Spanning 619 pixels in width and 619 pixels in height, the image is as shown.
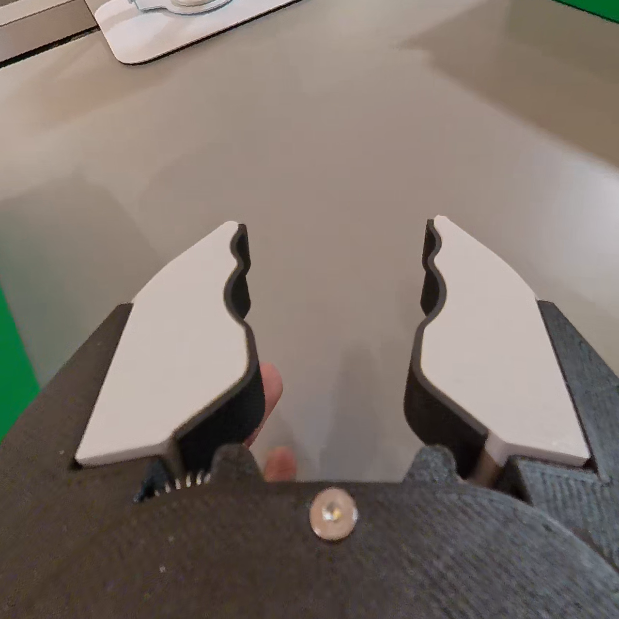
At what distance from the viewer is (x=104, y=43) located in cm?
38.9

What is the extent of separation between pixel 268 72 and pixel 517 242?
0.832 ft

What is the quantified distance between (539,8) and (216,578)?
0.435 m

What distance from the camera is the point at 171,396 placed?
0.244ft

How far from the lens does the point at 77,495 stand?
6.3cm

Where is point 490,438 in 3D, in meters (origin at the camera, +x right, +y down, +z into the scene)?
(0.030, 0.020, 0.065)

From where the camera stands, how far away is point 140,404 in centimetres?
7.4

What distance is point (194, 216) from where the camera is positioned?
25.6cm

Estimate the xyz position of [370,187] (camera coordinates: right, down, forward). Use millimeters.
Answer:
(40, -80, 239)

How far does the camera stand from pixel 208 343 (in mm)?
83

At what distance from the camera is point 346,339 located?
200 mm

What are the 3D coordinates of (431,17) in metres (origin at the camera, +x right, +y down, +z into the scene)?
(0.113, -0.270, 0.312)

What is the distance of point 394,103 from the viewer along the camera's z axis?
270mm

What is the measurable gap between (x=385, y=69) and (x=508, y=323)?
0.291 m

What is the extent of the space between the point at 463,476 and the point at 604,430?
25mm

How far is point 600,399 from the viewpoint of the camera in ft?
0.224
